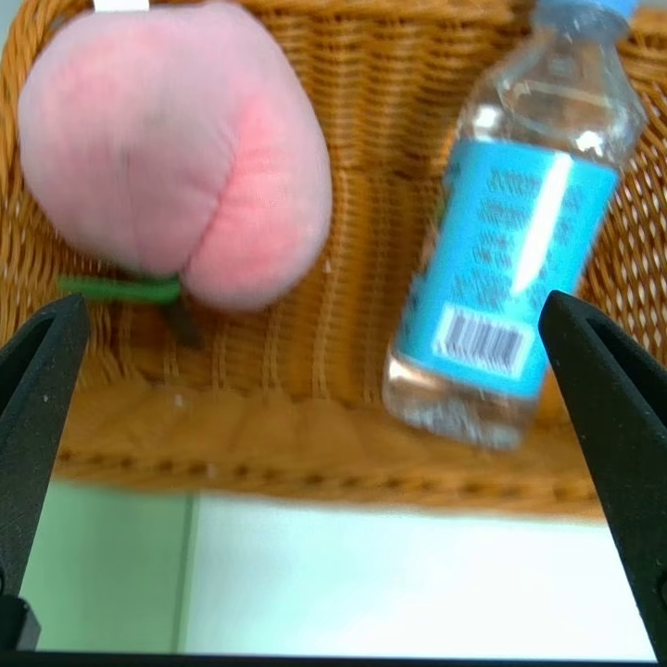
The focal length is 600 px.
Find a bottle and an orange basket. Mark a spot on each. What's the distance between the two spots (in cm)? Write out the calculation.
Bottle: pixel (549, 119), depth ≈ 20.7 cm
Orange basket: pixel (249, 415), depth ≈ 24.7 cm
Gap in the image plane ≈ 15.0 cm
Depth gap = 24.7 - 20.7 = 4.0 cm
Distance = sqrt(gap in the image plane^2 + depth gap^2) = sqrt(15.0^2 + 4.0^2) = 15.5 cm
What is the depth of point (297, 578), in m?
0.270
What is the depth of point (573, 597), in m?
0.267
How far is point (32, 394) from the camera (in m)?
0.090
